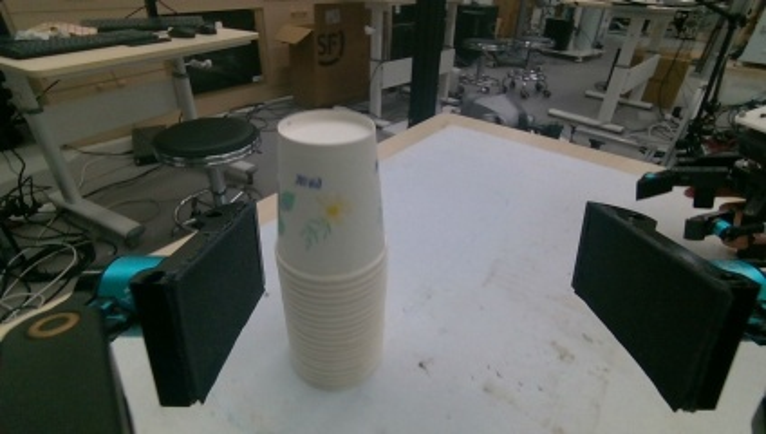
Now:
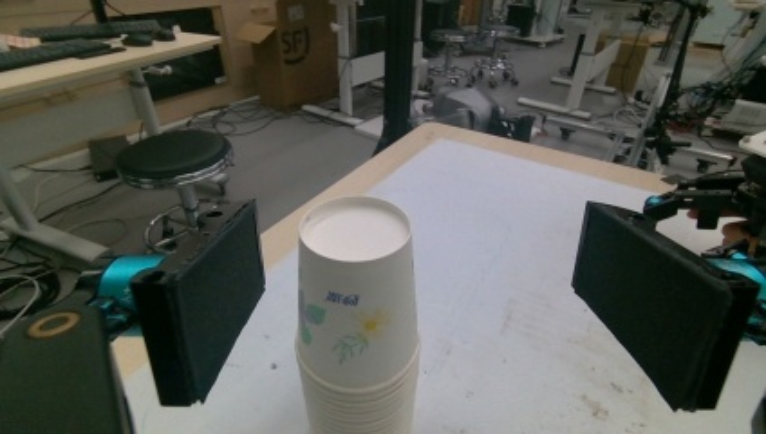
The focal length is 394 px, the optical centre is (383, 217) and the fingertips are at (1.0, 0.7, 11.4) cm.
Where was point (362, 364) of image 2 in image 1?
[326, 251]
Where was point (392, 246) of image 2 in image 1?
[354, 137]
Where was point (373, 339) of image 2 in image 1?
[335, 225]
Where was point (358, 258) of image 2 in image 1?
[322, 141]
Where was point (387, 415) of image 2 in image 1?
[351, 312]
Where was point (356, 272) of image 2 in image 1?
[320, 155]
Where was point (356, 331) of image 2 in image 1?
[320, 216]
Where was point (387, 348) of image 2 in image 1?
[349, 239]
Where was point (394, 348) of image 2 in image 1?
[357, 242]
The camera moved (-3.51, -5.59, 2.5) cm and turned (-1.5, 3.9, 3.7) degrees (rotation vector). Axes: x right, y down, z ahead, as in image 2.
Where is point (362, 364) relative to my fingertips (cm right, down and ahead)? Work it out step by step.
Match in image 1: (326, 251)
Lens distortion: small
With the camera's turn undone = (326, 251) rotated by (1.5, -3.9, -3.7) degrees = (300, 245)
Disparity in y = 245 − 364 = -119 px
Pixels from centre = 245 − 217 = 28 px
Depth = (focal length × move down − pixels from centre × move ahead) ÷ disparity = (394 × (-5.59) − 28 × 2.5) ÷ (-119) = (-2202.46 − 70) ÷ (-119) = -2272.46 ÷ (-119) = 19.1 cm
Right of the camera = (x − centre x) × depth ÷ focal length = (362 − 383) × 19.1 ÷ 394 = -1.0 cm
Down from the camera = (y − centre y) × depth ÷ focal length = (364 − 217) × 19.1 ÷ 394 = 7.1 cm
From the fingertips = (right, down, depth) − fingertips = (-1.0, 7.1, 19.1) − (1.0, 0.7, 11.4) = (-2.0, 6.4, 7.7) cm
Is that point where the fingertips would close? no
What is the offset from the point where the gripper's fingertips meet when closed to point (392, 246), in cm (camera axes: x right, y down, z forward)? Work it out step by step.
Match in image 1: (354, 137)
Lens distortion: small
With the camera's turn undone = (354, 137) rotated by (1.5, -3.9, -3.7) degrees = (321, 128)
Disparity in y = 128 − 246 = -118 px
Pixels from centre = 128 − 217 = -89 px
Depth = (focal length × move down − pixels from centre × move ahead) ÷ disparity = (394 × (-5.59) − (-89) × 2.5) ÷ (-118) = (-2202.46 − (-222.5)) ÷ (-118) = -1979.96 ÷ (-118) = 16.8 cm
Right of the camera = (x − centre x) × depth ÷ focal length = (392 − 383) × 16.8 ÷ 394 = 0.4 cm
Down from the camera = (y − centre y) × depth ÷ focal length = (246 − 217) × 16.8 ÷ 394 = 1.2 cm
From the fingertips = (right, down, depth) − fingertips = (0.4, 1.2, 16.8) − (1.0, 0.7, 11.4) = (-0.6, 0.5, 5.4) cm
Is that point where the fingertips would close? no
